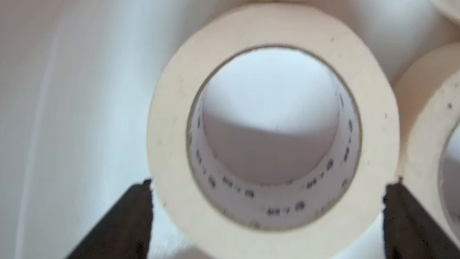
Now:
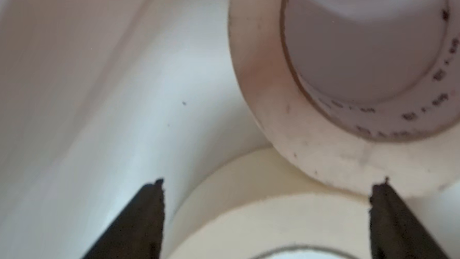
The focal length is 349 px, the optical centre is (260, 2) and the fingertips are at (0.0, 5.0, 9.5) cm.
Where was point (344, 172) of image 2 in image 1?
out of view
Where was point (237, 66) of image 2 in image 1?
out of view
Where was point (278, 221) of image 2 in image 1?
[232, 33]
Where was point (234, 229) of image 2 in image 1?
[202, 45]
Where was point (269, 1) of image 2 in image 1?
out of view
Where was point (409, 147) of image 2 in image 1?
out of view
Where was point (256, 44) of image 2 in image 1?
out of view
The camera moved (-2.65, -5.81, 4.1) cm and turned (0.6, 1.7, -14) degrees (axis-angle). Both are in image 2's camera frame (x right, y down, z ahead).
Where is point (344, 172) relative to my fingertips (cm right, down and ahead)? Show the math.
Match in image 1: out of view, so can't triangulate
Estimated depth ≈ 11.8 cm
Right of the camera ≈ 2.8 cm
Down from the camera ≈ 5.4 cm
Offset = (right, down, depth) - fingertips = (2.8, 5.4, 11.8) - (0.0, 5.0, 9.5) = (2.8, 0.4, 2.3) cm
Between the fingers? no
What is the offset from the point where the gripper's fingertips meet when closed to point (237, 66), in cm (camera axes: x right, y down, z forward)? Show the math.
Match in image 1: out of view, so can't triangulate
Estimated depth ≈ 11.5 cm
Right of the camera = (x - centre x) * depth / focal length = (237 - 260) * 11.5 / 349 = -0.8 cm
Down from the camera = (y - centre y) * depth / focal length = (66 - 2) * 11.5 / 349 = 2.1 cm
Offset = (right, down, depth) - fingertips = (-0.8, 2.1, 11.5) - (0.0, 5.0, 9.5) = (-0.8, -2.9, 2.0) cm
Between the fingers? no
